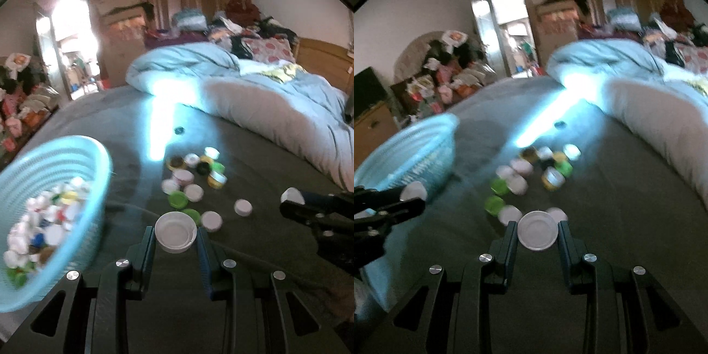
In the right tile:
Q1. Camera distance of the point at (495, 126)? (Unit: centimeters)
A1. 51.9 cm

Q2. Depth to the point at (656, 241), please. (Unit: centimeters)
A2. 17.9 cm

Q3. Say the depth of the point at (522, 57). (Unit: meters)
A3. 3.742 m

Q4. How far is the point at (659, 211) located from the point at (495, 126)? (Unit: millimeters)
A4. 499 mm

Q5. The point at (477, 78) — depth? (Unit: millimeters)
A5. 1603 mm

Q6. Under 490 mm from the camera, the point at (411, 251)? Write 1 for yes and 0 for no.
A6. 1

